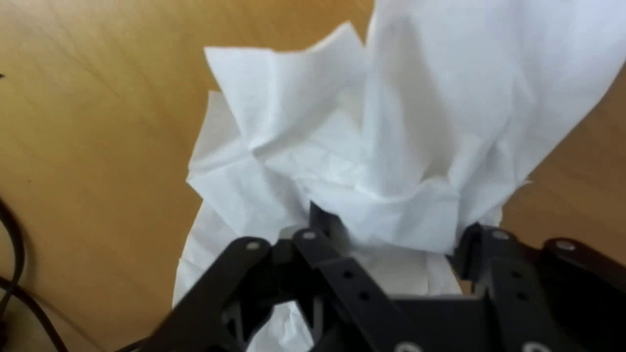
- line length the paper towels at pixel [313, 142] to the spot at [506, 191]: 7.7 centimetres
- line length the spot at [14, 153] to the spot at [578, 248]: 23.1 centimetres
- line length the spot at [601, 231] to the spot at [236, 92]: 18.5 centimetres
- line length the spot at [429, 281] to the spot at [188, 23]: 14.4 centimetres
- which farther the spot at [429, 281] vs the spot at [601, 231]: The spot at [601, 231]
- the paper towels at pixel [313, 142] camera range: 14.1 centimetres
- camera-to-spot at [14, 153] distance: 16.6 centimetres
